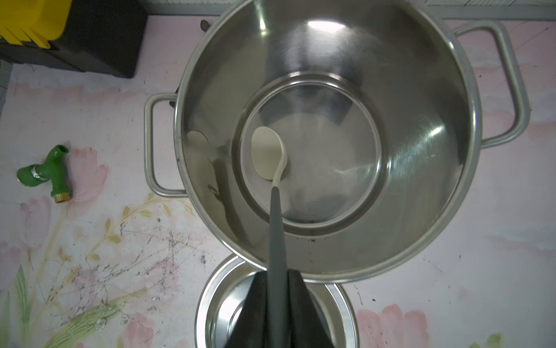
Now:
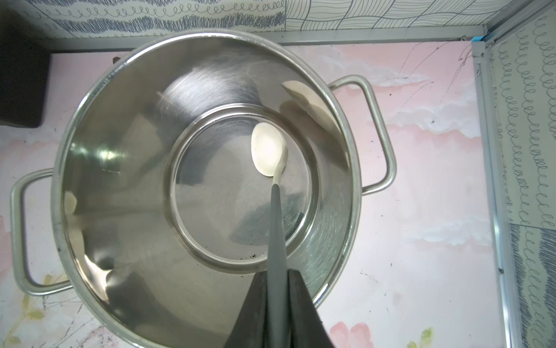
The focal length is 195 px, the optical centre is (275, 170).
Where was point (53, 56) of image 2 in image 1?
[149, 17]
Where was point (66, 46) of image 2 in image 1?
[160, 10]
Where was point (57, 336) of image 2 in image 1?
[128, 260]
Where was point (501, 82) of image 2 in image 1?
out of view
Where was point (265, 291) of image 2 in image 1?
on the gripper
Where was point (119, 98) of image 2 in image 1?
[231, 37]
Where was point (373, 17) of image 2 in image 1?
out of view
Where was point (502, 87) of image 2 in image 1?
out of view
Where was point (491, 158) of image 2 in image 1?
out of view
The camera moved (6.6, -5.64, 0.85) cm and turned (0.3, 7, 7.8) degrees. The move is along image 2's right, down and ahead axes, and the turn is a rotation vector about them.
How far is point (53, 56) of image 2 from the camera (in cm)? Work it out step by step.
Same point in image 1: (149, 17)
Lens distortion: small, but non-square pixels can throw off triangulation
Depth by eye: about 36.4 cm
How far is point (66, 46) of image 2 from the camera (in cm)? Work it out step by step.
Same point in image 1: (160, 10)
Lens distortion: small, but non-square pixels can throw off triangulation
Depth by eye: about 38.0 cm
